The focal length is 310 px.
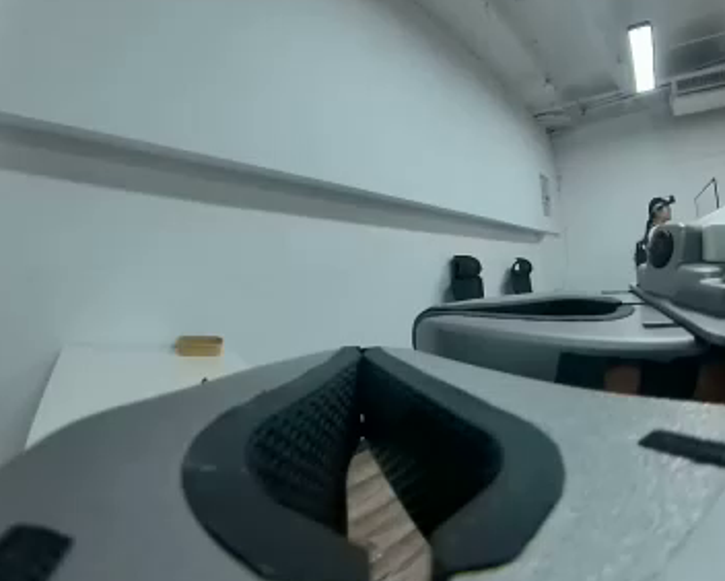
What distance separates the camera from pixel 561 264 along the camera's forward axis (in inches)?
158.10

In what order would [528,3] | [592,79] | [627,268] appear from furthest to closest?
[627,268], [592,79], [528,3]

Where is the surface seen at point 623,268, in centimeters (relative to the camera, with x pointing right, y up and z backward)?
(342.5, 7.6, -347.1)

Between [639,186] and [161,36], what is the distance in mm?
5101

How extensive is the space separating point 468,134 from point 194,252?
2.223m

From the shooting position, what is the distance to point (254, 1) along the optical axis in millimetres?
1000

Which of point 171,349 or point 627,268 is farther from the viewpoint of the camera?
point 627,268

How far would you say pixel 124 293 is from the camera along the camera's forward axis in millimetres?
1034

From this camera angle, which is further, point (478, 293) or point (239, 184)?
point (478, 293)

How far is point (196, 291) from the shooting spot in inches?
47.91

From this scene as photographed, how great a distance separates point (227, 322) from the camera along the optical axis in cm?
131.8

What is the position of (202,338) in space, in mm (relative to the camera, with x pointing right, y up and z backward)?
(-639, -220, -1221)

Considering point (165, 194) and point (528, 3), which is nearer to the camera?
point (165, 194)

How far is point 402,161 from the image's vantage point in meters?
1.745

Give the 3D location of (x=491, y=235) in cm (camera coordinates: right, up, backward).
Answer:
(124.5, 48.3, -285.2)

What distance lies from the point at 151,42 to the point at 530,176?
372.9 centimetres

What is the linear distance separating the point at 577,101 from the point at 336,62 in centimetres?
347.6

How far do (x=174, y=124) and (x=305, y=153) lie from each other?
589 mm

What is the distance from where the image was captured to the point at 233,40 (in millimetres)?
989

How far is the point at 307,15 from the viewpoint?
3.929ft

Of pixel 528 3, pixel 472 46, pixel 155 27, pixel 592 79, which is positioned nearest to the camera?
pixel 155 27

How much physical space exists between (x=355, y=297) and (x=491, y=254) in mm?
1693

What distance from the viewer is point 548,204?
366.1cm
